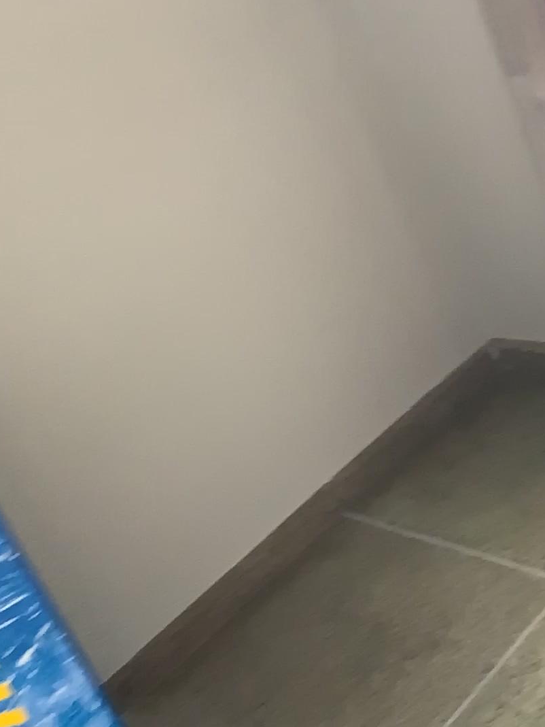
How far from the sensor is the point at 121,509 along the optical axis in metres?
2.34

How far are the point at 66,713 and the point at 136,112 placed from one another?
47.1 inches

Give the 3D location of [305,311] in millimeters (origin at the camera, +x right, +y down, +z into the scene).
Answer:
(78, -125, 2588)

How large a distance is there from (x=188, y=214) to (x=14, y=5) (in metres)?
0.57

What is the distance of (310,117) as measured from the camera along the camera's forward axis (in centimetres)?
255

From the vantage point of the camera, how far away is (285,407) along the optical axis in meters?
2.58

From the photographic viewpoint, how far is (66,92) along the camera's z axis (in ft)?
7.12

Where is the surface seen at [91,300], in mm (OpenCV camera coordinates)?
(-376, -130, 2251)

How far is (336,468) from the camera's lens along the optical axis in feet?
8.77

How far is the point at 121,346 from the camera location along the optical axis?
2.30 meters

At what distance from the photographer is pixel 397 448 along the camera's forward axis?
2753mm

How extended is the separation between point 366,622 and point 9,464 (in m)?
0.78

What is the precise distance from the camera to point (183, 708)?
7.38 ft

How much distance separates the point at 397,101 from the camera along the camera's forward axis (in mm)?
2660

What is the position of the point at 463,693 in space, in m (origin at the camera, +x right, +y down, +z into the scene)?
(0.33, 0.57, 1.98)
